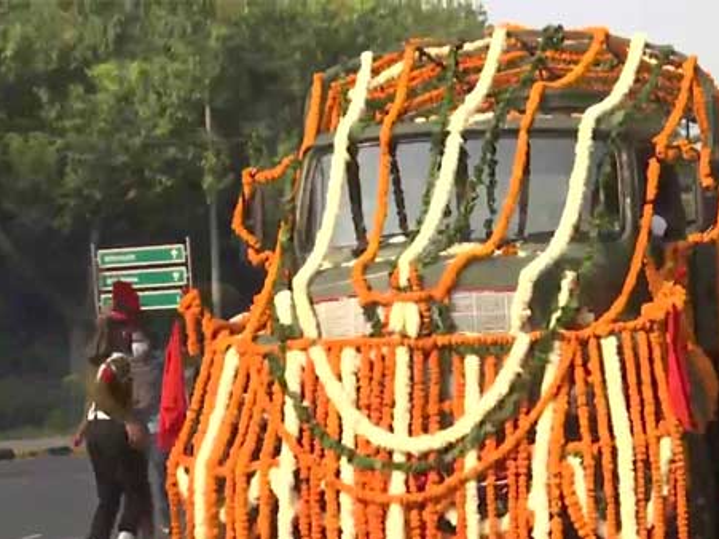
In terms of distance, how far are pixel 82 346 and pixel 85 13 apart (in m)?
7.17

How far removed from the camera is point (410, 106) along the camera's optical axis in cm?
1739

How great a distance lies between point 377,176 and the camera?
1639 cm

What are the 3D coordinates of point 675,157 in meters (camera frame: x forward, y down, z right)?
(15.69, -0.53, 1.48)

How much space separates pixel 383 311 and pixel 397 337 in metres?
0.34

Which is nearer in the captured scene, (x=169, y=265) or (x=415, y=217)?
(x=415, y=217)

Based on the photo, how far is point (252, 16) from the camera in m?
54.2

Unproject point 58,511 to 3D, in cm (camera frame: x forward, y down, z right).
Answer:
(2974, 215, -268)

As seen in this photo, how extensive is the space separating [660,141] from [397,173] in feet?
4.65

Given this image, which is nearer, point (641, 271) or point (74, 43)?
point (641, 271)

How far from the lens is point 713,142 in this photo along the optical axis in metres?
16.9

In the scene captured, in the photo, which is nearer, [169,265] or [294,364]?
[294,364]

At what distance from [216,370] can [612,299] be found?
6.20ft

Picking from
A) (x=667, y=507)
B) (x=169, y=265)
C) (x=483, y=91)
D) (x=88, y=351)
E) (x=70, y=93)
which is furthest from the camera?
(x=70, y=93)

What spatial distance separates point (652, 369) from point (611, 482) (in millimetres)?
670

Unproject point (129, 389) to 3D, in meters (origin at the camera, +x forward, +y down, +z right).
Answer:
(20.05, 0.72, -1.38)

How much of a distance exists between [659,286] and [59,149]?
125ft

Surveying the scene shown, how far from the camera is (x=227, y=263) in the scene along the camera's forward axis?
58.0 meters

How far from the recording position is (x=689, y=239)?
15972 millimetres

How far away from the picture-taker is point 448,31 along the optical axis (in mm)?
57052

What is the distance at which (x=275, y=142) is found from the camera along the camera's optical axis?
173ft

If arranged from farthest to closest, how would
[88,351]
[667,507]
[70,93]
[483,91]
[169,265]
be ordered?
1. [70,93]
2. [169,265]
3. [88,351]
4. [483,91]
5. [667,507]

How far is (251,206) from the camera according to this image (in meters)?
18.1
